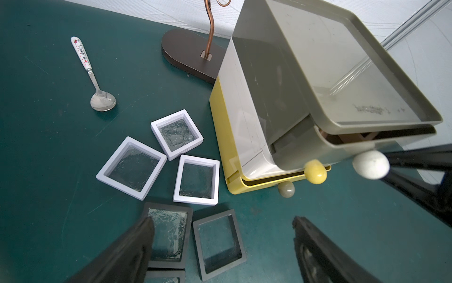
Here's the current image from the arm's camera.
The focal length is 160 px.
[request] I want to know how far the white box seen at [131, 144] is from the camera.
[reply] 253 millimetres.
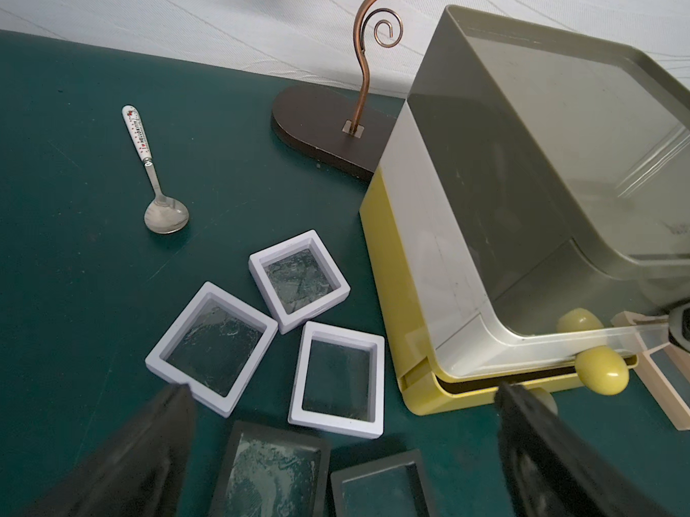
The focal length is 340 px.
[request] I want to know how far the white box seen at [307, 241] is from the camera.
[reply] 331 millimetres.
